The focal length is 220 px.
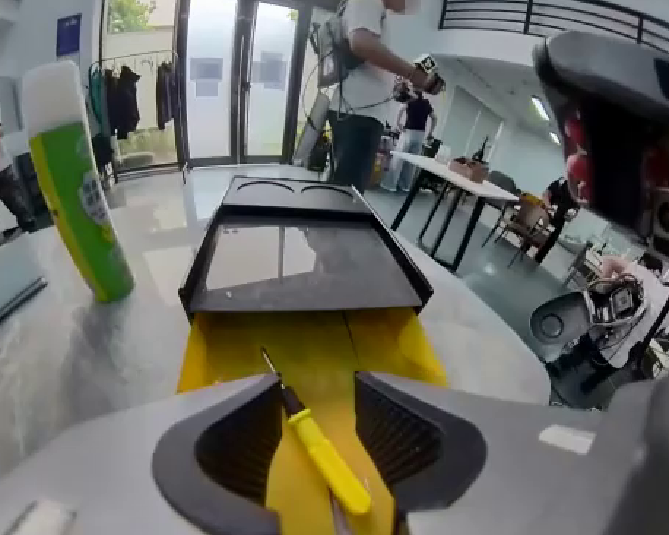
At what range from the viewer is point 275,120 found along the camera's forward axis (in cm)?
272.7

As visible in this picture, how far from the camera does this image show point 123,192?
1.764m

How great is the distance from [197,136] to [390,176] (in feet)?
8.802

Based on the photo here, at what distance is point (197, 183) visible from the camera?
2.171 meters

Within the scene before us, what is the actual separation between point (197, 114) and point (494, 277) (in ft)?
12.431

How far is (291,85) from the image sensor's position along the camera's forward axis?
246.9 cm

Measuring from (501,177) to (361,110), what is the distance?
2161 millimetres

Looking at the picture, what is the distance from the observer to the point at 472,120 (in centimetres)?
393.4

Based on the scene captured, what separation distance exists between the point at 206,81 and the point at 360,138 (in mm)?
2570

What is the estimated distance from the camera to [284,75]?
2.357 m

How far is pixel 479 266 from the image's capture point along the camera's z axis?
1907mm

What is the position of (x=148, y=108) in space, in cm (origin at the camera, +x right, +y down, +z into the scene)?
(-217.7, -191.1, 174.9)

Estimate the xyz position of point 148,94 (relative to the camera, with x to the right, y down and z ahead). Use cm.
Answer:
(-212.7, -204.4, 164.1)

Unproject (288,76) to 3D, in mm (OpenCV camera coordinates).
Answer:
(-579, -2605, 2399)

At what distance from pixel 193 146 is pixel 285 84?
151.8 cm

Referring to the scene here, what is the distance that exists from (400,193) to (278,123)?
2060mm

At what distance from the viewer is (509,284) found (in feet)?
5.901

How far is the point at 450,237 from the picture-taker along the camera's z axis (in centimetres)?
225.2
